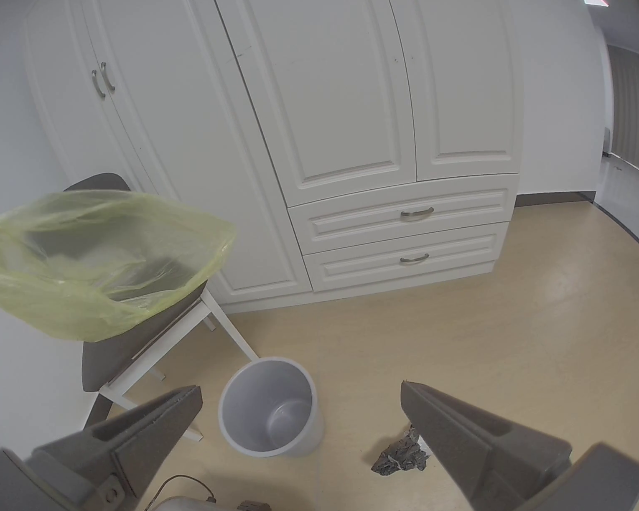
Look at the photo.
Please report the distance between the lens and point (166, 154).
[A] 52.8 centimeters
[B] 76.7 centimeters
[A]
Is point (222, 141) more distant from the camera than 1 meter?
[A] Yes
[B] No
[B]
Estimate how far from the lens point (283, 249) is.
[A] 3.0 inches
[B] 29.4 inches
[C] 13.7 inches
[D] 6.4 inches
[B]
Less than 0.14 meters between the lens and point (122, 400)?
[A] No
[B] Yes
[A]
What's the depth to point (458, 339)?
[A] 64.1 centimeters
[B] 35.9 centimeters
[A]
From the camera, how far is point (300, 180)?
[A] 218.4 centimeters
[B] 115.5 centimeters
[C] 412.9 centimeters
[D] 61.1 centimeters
[D]
